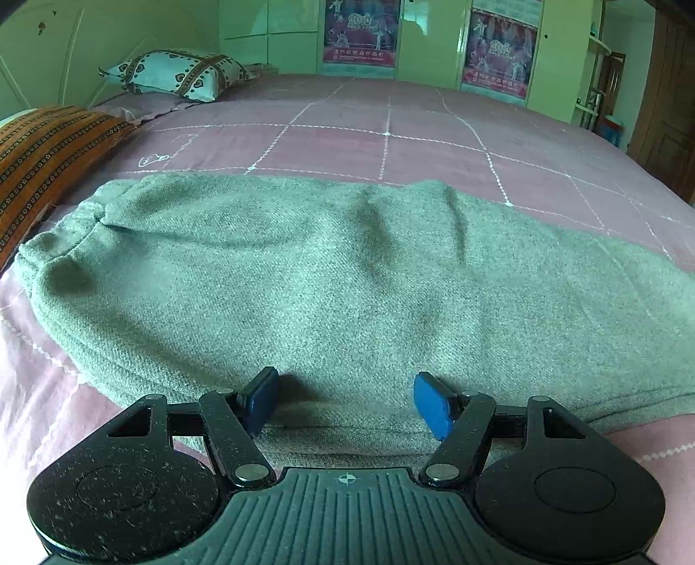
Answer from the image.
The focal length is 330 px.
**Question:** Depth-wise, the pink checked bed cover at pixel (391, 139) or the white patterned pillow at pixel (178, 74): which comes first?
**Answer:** the pink checked bed cover

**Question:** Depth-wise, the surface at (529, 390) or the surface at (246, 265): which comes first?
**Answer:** the surface at (529, 390)

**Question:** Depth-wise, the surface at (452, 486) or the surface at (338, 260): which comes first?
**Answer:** the surface at (452, 486)

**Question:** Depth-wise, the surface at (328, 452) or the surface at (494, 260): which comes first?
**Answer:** the surface at (328, 452)

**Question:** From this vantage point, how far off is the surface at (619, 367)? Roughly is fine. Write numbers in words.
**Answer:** fourteen centimetres

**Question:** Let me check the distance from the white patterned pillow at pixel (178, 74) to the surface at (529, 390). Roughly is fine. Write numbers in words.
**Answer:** ninety-three centimetres

